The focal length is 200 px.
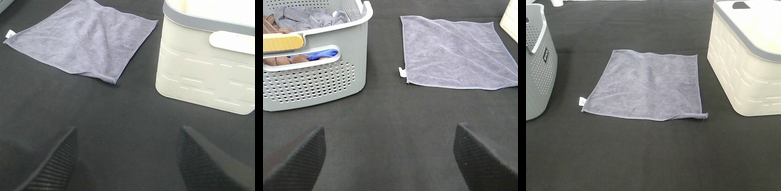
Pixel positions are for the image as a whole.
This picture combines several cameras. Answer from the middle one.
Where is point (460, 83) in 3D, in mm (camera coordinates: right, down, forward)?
(185, -8, 514)

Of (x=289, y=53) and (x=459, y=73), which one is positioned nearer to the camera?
(x=289, y=53)

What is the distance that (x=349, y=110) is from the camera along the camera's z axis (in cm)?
43.1

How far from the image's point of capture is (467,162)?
105 mm

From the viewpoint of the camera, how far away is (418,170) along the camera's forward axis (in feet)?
1.177

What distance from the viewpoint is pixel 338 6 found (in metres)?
0.610

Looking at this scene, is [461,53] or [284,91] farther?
[461,53]

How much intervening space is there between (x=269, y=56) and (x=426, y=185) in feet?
1.073

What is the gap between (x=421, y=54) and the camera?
1.897ft

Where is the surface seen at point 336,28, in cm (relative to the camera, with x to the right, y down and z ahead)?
(-8.1, -8.9, 29.8)

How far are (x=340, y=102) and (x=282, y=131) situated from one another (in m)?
0.126

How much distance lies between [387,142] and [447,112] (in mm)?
157

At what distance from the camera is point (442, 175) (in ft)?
1.169

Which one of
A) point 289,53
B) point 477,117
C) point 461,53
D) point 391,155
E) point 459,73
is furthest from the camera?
point 461,53

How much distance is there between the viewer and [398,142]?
1.281 ft

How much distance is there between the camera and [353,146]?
0.377 metres

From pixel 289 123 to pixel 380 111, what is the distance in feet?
0.605
